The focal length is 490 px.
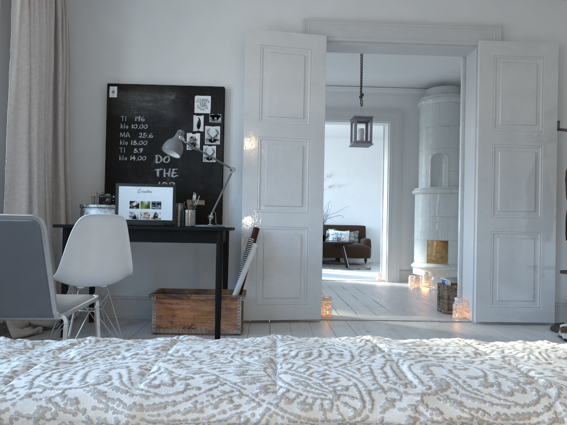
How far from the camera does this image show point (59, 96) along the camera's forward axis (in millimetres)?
3714

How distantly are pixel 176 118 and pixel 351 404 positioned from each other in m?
3.76

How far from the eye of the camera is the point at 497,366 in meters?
0.58

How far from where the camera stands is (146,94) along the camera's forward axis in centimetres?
399

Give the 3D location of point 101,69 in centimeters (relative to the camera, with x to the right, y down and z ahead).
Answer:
(-150, -125, 404)

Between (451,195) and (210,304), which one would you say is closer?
(210,304)

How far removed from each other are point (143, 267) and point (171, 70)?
1639 millimetres

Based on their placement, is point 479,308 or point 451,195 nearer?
point 479,308

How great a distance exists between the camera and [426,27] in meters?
4.10

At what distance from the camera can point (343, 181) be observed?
11.1 m

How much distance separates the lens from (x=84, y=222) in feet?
8.87

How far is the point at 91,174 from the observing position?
403cm

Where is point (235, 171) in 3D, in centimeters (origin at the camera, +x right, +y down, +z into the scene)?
(-40, -42, 407)

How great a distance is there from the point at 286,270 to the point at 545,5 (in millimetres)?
3134

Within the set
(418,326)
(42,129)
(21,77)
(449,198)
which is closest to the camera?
(21,77)

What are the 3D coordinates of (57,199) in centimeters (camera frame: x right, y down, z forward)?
(-170, -17, 370)

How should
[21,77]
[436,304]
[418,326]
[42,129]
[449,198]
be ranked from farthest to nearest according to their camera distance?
1. [449,198]
2. [436,304]
3. [418,326]
4. [42,129]
5. [21,77]

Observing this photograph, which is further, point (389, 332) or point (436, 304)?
point (436, 304)

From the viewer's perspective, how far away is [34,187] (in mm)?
3301

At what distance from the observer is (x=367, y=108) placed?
23.5ft

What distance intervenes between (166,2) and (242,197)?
1755 millimetres

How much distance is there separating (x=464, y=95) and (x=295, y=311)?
2452 millimetres

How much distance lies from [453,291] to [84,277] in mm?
3224
